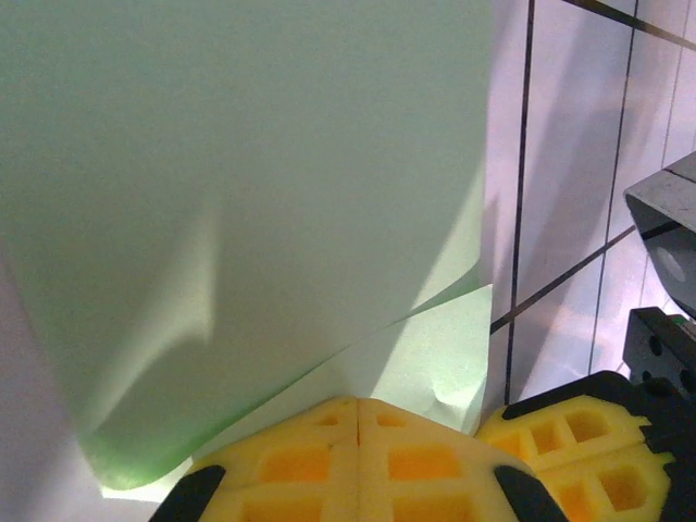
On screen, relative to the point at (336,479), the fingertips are higher.
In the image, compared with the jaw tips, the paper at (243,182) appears higher.
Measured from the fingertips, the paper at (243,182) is 5.7 centimeters away.
